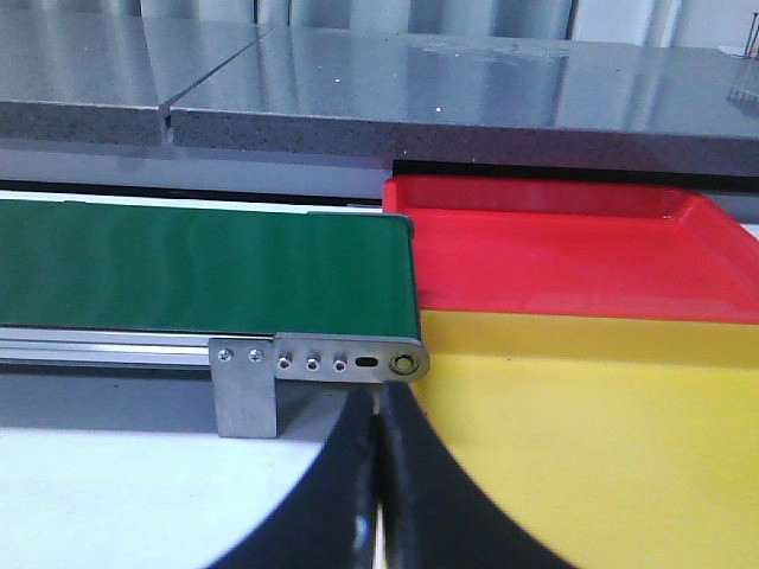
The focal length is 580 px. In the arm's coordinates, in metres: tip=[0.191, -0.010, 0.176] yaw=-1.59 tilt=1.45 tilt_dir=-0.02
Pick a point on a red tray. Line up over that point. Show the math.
Red tray: pixel (502, 245)
Where the gripper would land: below the image
Offset right in the image ≈ 0.113 m
Offset up in the image ≈ 0.405 m
Image right, in the arm's axes = (cos(yaw), sin(yaw)) = (cos(-1.59), sin(-1.59)) = (-0.019, -1.000)
Image up, in the arm's axes = (-sin(yaw), cos(yaw)) = (1.000, -0.019)
Move = offset right × image right + offset up × image up = 0.113 × (-0.019, -1.000) + 0.405 × (1.000, -0.019) = (0.403, -0.121) m
Goal = tip + move = (0.191, -0.010) + (0.403, -0.121) = (0.594, -0.131) m
Distance to move = √(0.403² + (-0.121)²) = 0.421 m
Lined up before moving (within 0.02 m)? 0.421 ≥ 0.02, so no
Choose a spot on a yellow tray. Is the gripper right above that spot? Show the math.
Yellow tray: pixel (607, 432)
Where the gripper would land: below the image
Offset right in the image ≈ 0.133 m
Offset up in the image ≈ 0.173 m
Image right, in the arm's axes = (cos(yaw), sin(yaw)) = (cos(-1.59), sin(-1.59)) = (-0.019, -1.000)
Image up, in the arm's axes = (-sin(yaw), cos(yaw)) = (1.000, -0.019)
Move = offset right × image right + offset up × image up = 0.133 × (-0.019, -1.000) + 0.173 × (1.000, -0.019) = (0.170, -0.136) m
Goal = tip + move = (0.191, -0.010) + (0.170, -0.136) = (0.361, -0.146) m
Distance to move = √(0.170² + (-0.136)²) = 0.218 m
Lined up (within 0.02 m)? 0.218 ≥ 0.02, so no
